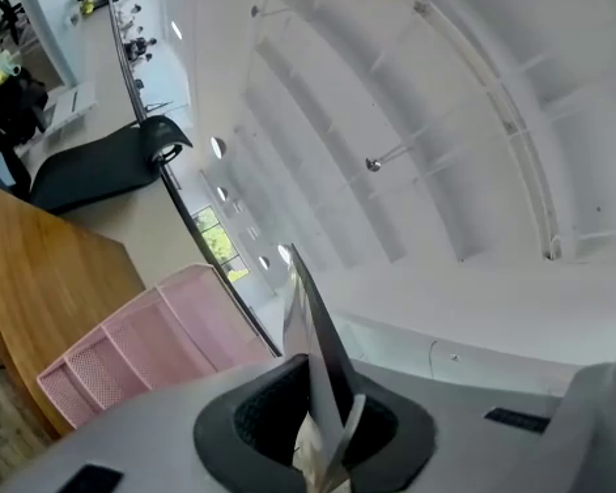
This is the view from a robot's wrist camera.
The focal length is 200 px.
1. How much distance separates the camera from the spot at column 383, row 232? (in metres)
3.491 metres
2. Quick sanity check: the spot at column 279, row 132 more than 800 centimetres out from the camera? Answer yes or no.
no
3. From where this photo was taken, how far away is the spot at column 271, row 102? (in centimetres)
396.0 centimetres
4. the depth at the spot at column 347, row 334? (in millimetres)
3742 millimetres
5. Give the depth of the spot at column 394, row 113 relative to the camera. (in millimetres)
2210 millimetres
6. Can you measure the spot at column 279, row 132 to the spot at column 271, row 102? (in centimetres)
72.9 centimetres
